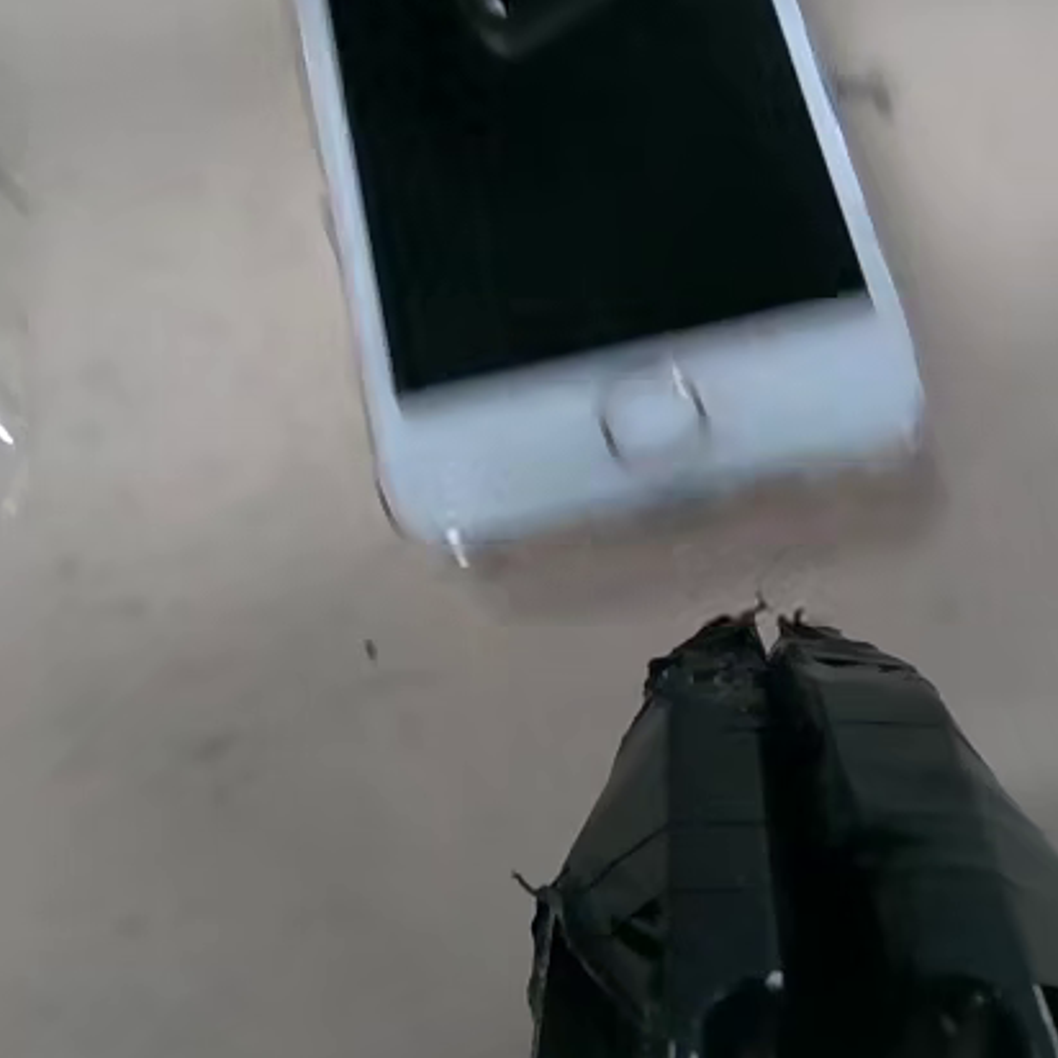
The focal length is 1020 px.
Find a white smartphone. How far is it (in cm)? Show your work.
Position in the image: (625, 301)
Opposite edges: (342, 269), (854, 173)
Size in the image = sqrt((854 - 342)**2 + (269 - 173)**2) = 521 px
Physical size ~ 6.0 cm
Depth = focal length * physical size / size in the image = 1020 * 6.0 / 521 = 11.7 cm
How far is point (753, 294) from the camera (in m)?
0.114
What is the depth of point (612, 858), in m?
0.065
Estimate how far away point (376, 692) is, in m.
0.113
